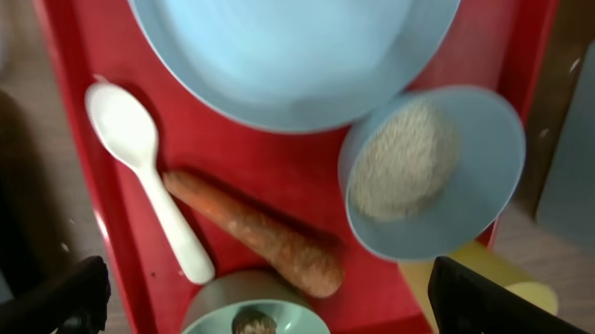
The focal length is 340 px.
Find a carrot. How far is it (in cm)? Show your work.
Pixel: (310, 269)
Edges: (175, 171), (337, 287)
Apparent size = √((337 − 175)² + (287 − 171)²) = 199 px
Real size ≈ 13.9 cm
Depth = focal length × real size ÷ apparent size = 340 × 13.9 ÷ 199 = 23.7 cm
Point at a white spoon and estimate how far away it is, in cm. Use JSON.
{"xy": [122, 121], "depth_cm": 19.8}
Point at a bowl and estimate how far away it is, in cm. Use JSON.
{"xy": [420, 237], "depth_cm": 24.3}
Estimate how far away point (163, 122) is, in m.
0.21
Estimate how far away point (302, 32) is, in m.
0.20
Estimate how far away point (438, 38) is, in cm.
20.0
